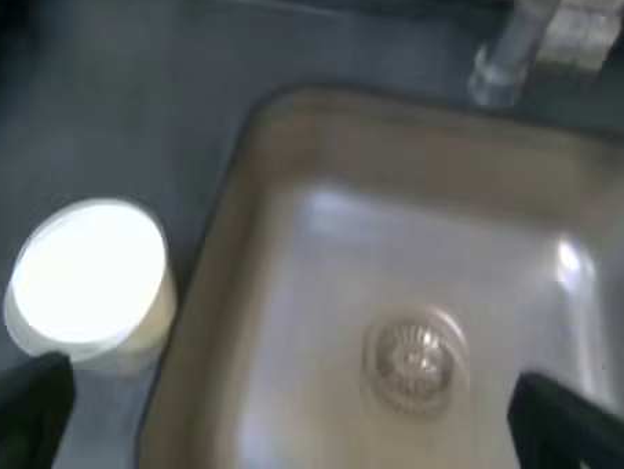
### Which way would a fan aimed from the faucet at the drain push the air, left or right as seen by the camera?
Left

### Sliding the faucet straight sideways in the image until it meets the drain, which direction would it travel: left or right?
Left

